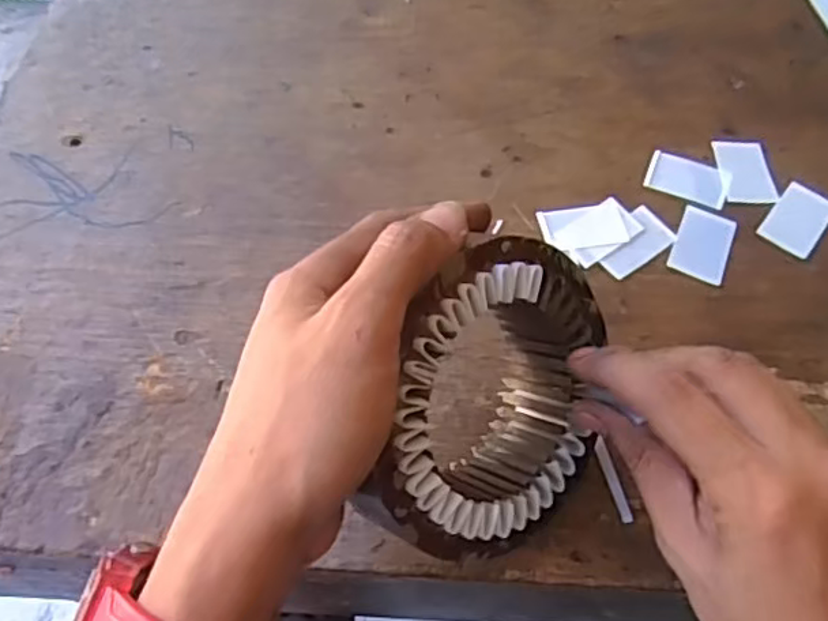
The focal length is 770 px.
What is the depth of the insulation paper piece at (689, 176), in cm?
43.2
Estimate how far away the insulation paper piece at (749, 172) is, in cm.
42.9
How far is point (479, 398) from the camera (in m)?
0.280
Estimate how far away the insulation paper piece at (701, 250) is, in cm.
40.3
